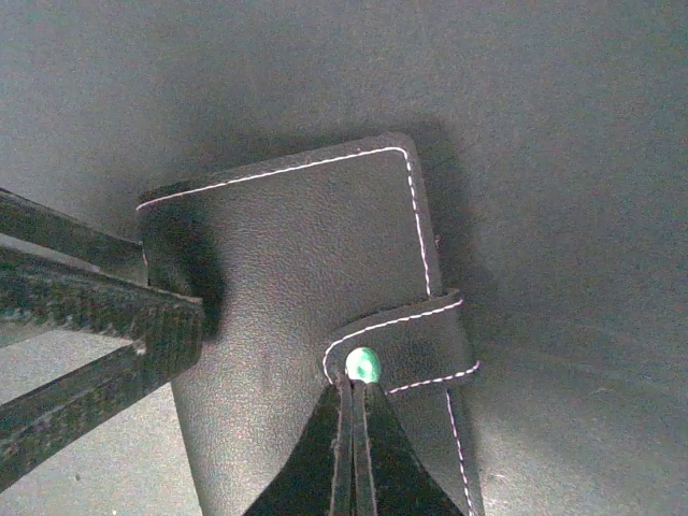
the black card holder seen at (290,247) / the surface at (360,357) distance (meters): 0.03
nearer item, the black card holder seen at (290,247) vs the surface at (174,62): black card holder seen at (290,247)
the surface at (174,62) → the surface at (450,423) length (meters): 0.13
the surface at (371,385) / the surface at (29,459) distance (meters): 0.06
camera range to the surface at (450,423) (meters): 0.11
